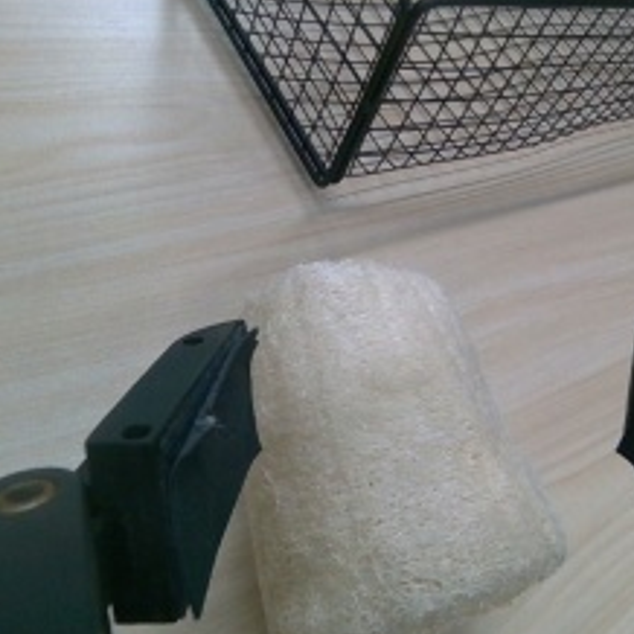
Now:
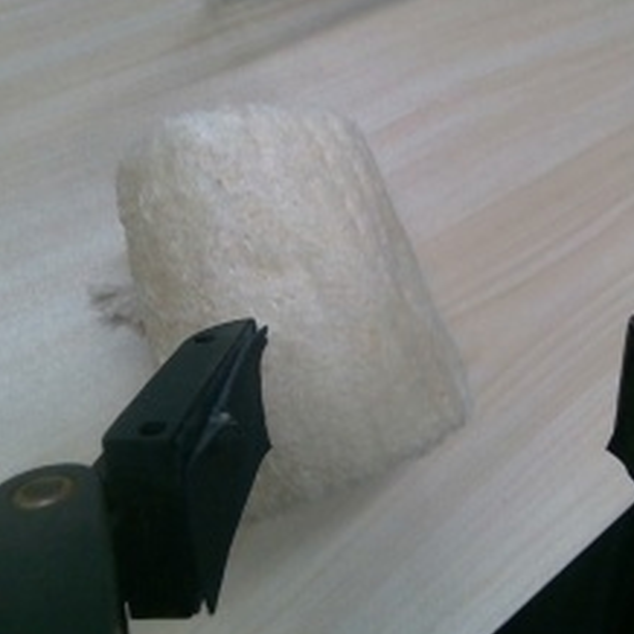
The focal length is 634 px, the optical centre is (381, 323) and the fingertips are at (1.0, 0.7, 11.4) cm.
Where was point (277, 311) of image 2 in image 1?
[389, 428]
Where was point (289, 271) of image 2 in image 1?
[400, 395]
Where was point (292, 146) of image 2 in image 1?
[402, 295]
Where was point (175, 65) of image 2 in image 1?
[277, 254]
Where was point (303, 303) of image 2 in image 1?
[412, 423]
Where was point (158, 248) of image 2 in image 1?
[280, 368]
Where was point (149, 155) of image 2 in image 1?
[280, 292]
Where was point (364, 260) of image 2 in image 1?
[467, 392]
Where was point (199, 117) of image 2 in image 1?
[327, 266]
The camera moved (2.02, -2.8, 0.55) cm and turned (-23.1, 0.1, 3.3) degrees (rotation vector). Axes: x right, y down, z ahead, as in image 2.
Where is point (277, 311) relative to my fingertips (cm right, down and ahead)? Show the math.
Same point in image 1: (389, 428)
Lens distortion: small
Without the rotation = (389, 428) rotated by (23.1, -0.1, -3.3) degrees = (387, 168)
Shift in y = 168 − 311 = -143 px
Pixels from centre = 168 − 323 = -155 px
Depth = (focal length × move down − pixels from centre × move ahead) ÷ shift = (634 × (-2.8) − (-155) × 0.55) ÷ (-143) = (-1775.2 − (-85.25)) ÷ (-143) = -1689.95 ÷ (-143) = 11.8 cm
Right of the camera = (x − centre x) × depth ÷ focal length = (277 − 381) × 11.8 ÷ 634 = -1.9 cm
Down from the camera = (y − centre y) × depth ÷ focal length = (311 − 323) × 11.8 ÷ 634 = -0.2 cm
Offset = (right, down, depth) − fingertips = (-1.9, -0.2, 11.8) − (1.0, 0.7, 11.4) = (-2.9, -0.9, 0.4) cm
If I closed now, would that point be between the fingertips? maybe
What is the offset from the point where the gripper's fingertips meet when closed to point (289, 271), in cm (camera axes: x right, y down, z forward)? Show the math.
Same point in image 1: (400, 395)
Lens distortion: small
Without the rotation = (400, 395) rotated by (23.1, -0.1, -3.3) degrees = (396, 133)
Shift in y = 133 − 271 = -138 px
Pixels from centre = 133 − 323 = -190 px
Depth = (focal length × move down − pixels from centre × move ahead) ÷ shift = (634 × (-2.8) − (-190) × 0.55) ÷ (-138) = (-1775.2 − (-104.5)) ÷ (-138) = -1670.7 ÷ (-138) = 12.1 cm
Right of the camera = (x − centre x) × depth ÷ focal length = (289 − 381) × 12.1 ÷ 634 = -1.8 cm
Down from the camera = (y − centre y) × depth ÷ focal length = (271 − 323) × 12.1 ÷ 634 = -1.0 cm
Offset = (right, down, depth) − fingertips = (-1.8, -1.0, 12.1) − (1.0, 0.7, 11.4) = (-2.8, -1.7, 0.7) cm
If I closed now, would that point be between the fingertips? maybe
